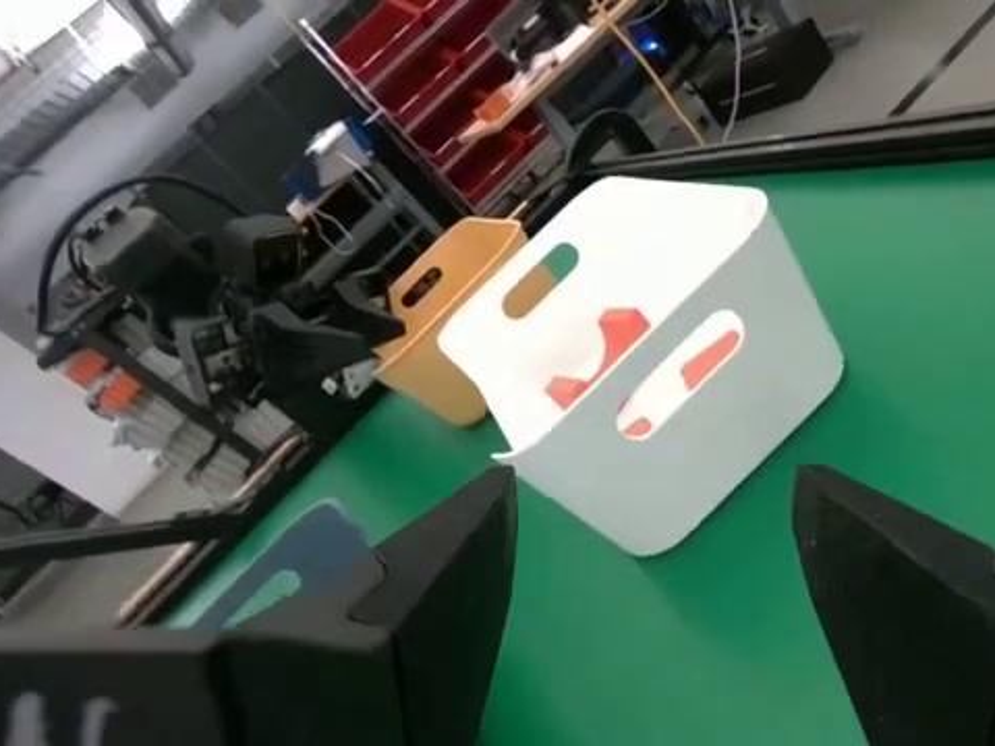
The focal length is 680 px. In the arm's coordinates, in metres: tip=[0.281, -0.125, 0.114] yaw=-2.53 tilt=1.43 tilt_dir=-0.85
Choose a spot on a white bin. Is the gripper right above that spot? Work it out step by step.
White bin: pixel (645, 363)
Where the gripper would land: below the picture
Error right in the picture: about -0.017 m
Error up in the picture: about 0.113 m
Picture right, in the arm's axes = (cos(yaw), sin(yaw)) = (cos(-2.53), sin(-2.53)) = (-0.819, -0.574)
Picture up, in the arm's axes = (-sin(yaw), cos(yaw)) = (0.574, -0.819)
Move = error right * picture right + error up * picture up = -0.017 * (-0.819, -0.574) + 0.113 * (0.574, -0.819) = (0.079, -0.083) m
Target = tip + move = (0.281, -0.125) + (0.079, -0.083) = (0.360, -0.208) m
Length of the move = sqrt(0.079^2 + (-0.083)^2) = 0.115 m
Lined up (within 0.02 m)? 0.115 >= 0.02, so no
